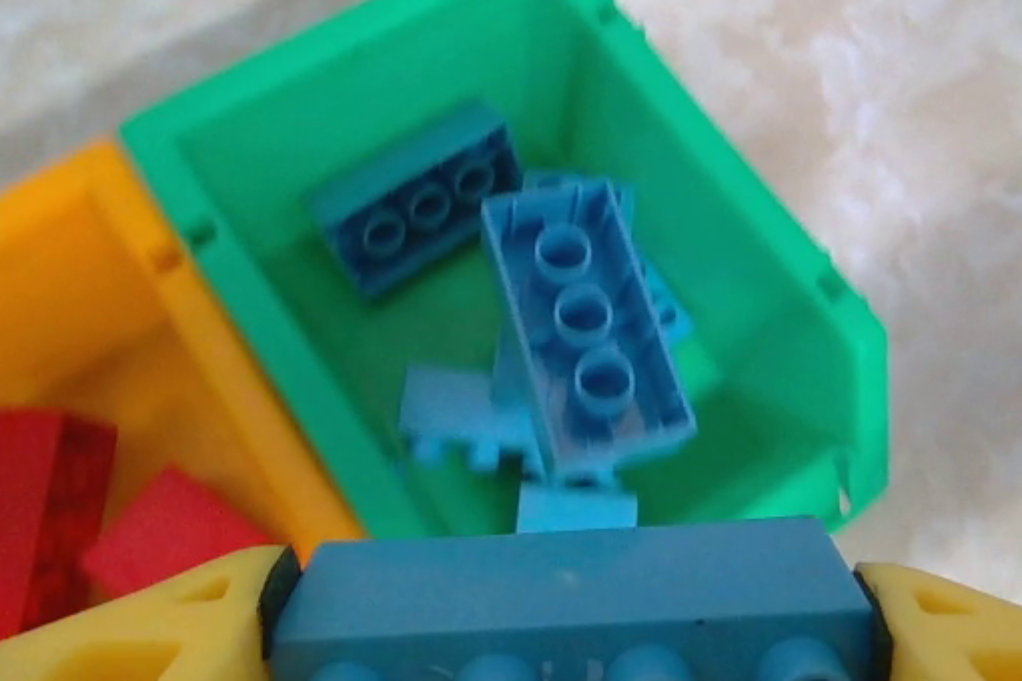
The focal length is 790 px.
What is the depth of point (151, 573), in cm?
19.7
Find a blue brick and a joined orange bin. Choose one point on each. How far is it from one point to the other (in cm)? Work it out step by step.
Blue brick: pixel (656, 659), depth ~ 7.6 cm
Joined orange bin: pixel (77, 309), depth ~ 21.5 cm
Offset in the image plane ~ 14.8 cm
Depth offset = 21.5 - 7.6 = 13.9 cm
Total distance = sqrt(offset in the image plane**2 + depth offset**2) = sqrt(14.8**2 + 13.9**2) = 20.3 cm
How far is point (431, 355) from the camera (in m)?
0.249
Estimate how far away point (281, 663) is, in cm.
7.7
